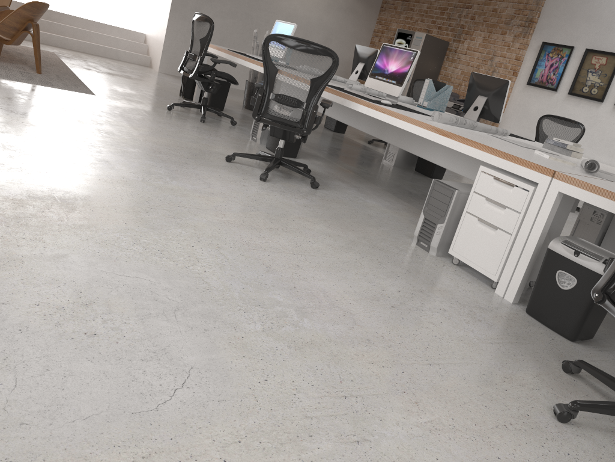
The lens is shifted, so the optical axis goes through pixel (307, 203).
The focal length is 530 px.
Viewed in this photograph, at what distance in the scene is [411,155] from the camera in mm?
6457

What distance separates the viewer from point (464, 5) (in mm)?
9177

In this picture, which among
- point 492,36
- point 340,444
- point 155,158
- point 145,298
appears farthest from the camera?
point 492,36

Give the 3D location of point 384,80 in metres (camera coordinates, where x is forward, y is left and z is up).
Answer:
(4.67, -0.67, 1.08)

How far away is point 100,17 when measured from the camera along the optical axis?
1110cm

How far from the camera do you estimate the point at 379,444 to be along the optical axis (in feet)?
5.12

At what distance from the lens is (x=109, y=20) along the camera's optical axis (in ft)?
35.6

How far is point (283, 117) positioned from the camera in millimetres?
4052

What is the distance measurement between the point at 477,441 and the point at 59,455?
4.01 feet

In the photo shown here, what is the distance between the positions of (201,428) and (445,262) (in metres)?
2.28

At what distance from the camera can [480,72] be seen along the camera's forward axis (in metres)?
8.82

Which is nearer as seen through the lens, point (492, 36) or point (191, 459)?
point (191, 459)

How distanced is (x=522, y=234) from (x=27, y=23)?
5376 mm

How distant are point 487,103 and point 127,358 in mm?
4546

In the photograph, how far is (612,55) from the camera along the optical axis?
281 inches

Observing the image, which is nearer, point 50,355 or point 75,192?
point 50,355

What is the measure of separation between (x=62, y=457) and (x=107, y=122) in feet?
12.2

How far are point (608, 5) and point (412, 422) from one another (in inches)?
295

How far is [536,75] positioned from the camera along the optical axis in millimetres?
8031

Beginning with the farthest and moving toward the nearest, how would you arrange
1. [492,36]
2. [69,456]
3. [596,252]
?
[492,36] > [596,252] > [69,456]

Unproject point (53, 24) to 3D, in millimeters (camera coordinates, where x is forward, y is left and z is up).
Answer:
(8786, 4191, 2952)

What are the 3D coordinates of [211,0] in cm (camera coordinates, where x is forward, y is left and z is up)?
(915, 165, 350)

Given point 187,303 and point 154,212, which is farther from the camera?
point 154,212
